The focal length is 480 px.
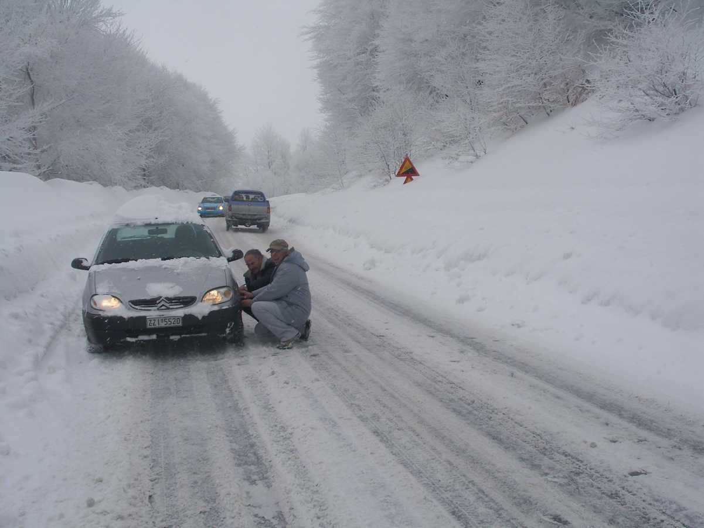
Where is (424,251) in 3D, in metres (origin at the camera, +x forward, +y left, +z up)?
(11.59, -1.77, 0.31)

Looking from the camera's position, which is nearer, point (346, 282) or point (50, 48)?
point (346, 282)

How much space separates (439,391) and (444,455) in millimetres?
1175

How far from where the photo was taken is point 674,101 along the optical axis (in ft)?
33.3

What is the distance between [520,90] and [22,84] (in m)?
21.0

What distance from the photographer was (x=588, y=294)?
6.84 m

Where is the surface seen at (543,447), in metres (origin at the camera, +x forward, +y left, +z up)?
(3.63, -1.46, -1.40)

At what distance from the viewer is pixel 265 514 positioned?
2832mm

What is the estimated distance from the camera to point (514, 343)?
6.15 meters

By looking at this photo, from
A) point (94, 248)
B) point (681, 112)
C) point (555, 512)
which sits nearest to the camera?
point (555, 512)

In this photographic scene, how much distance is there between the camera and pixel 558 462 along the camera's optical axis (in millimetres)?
3420

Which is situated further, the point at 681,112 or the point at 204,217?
the point at 204,217

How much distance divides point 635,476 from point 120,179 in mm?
30259

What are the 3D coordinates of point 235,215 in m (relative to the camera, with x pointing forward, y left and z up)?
(22.84, 5.57, 2.31)

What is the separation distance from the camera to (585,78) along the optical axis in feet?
51.4

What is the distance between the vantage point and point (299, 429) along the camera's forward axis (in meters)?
3.88

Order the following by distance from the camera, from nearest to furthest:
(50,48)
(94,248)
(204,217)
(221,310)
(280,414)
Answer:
(280,414) < (221,310) < (94,248) < (50,48) < (204,217)

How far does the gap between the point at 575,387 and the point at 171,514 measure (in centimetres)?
386

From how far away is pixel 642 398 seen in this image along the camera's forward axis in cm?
449

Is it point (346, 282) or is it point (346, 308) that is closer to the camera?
point (346, 308)

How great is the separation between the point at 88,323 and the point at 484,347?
186 inches

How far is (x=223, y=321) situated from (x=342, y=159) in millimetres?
31250

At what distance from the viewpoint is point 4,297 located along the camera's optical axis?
6930 millimetres
